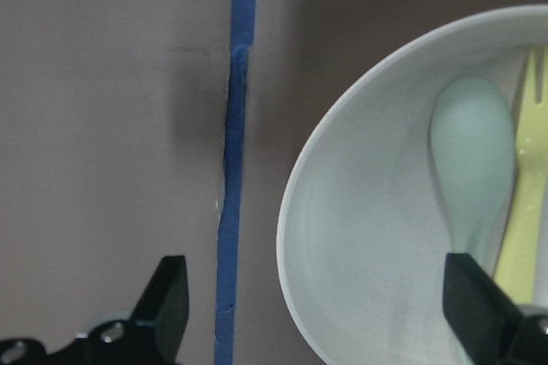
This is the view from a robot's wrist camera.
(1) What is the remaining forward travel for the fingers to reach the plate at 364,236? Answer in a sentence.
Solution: Only counting the approach direction, the plate at 364,236 is forward of the fingertip plane by 2.5 in.
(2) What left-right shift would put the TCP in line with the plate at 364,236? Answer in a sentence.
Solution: Seen from the wrist camera, the plate at 364,236 is offset from the fingertips by 1.1 in right.
